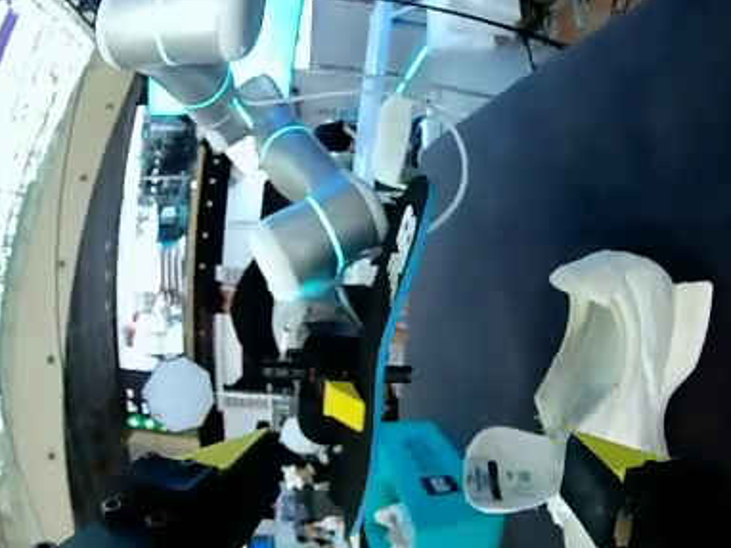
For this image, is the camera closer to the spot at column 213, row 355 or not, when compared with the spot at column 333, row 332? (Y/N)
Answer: N
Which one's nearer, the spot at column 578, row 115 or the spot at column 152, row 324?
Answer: the spot at column 578, row 115
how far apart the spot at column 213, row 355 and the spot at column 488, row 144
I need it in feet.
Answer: approximately 23.3 ft
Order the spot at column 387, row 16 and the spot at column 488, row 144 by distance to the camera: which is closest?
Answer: the spot at column 488, row 144
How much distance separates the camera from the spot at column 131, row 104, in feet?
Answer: approximately 18.6 ft
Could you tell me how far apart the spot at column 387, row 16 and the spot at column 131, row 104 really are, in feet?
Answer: approximately 18.1 ft
